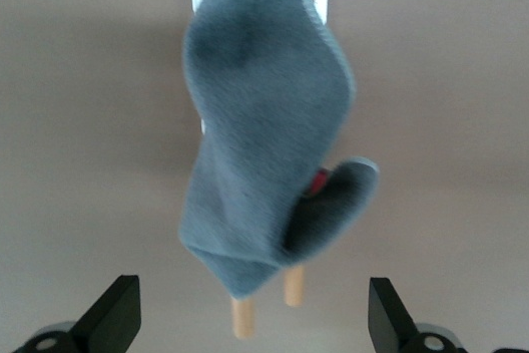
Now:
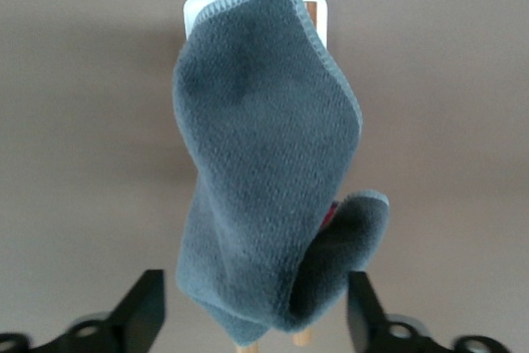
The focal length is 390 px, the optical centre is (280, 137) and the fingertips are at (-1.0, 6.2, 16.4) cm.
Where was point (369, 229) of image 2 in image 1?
[358, 189]
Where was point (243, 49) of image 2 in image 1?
[248, 17]
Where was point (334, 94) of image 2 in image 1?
[328, 62]
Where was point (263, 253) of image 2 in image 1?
[261, 194]
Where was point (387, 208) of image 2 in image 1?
[376, 175]
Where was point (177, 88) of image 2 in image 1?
[187, 51]
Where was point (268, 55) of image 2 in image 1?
[270, 24]
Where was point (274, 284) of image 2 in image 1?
[270, 221]
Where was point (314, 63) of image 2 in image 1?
[311, 34]
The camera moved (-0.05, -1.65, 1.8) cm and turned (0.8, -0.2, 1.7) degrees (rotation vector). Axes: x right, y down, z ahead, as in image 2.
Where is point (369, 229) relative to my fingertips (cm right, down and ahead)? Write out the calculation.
Same point in image 1: (358, 189)
Lens distortion: small
With the camera's turn undone = (358, 189) rotated by (-0.8, 0.2, -1.7) degrees = (361, 192)
Parallax in y = 192 - 229 = -37 px
Pixels from centre = 192 - 137 = 55 px
Depth = (focal length × move down - pixels from centre × move ahead) / parallax = (390 × (-1.65) - 55 × 1.8) / (-37) = (-643.5 - 99) / (-37) = -742.5 / (-37) = 20.1 cm
Right of the camera = (x - centre x) × depth / focal length = (369 - 280) × 20.1 / 390 = 4.6 cm
Down from the camera = (y - centre y) × depth / focal length = (229 - 137) × 20.1 / 390 = 4.7 cm
Offset = (right, down, depth) - fingertips = (4.6, 4.7, 20.1) - (-1.0, 6.2, 16.4) = (5.6, -1.5, 3.7) cm
If I closed now, would that point be between the fingertips? no
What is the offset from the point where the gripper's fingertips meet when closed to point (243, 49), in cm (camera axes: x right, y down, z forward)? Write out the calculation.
Same point in image 1: (248, 17)
Lens distortion: small
With the camera's turn undone = (248, 17) rotated by (-0.8, 0.2, -1.7) degrees = (246, 24)
Parallax in y = 24 - 49 = -25 px
Pixels from centre = 24 - 137 = -113 px
Depth = (focal length × move down - pixels from centre × move ahead) / parallax = (390 × (-1.65) - (-113) × 1.8) / (-25) = (-643.5 - (-203.4)) / (-25) = -440.1 / (-25) = 17.6 cm
Right of the camera = (x - centre x) × depth / focal length = (243 - 280) × 17.6 / 390 = -1.7 cm
Down from the camera = (y - centre y) × depth / focal length = (49 - 137) × 17.6 / 390 = -4.0 cm
Offset = (right, down, depth) - fingertips = (-1.7, -4.0, 17.6) - (-1.0, 6.2, 16.4) = (-0.7, -10.2, 1.2) cm
If I closed now, would that point be between the fingertips? no
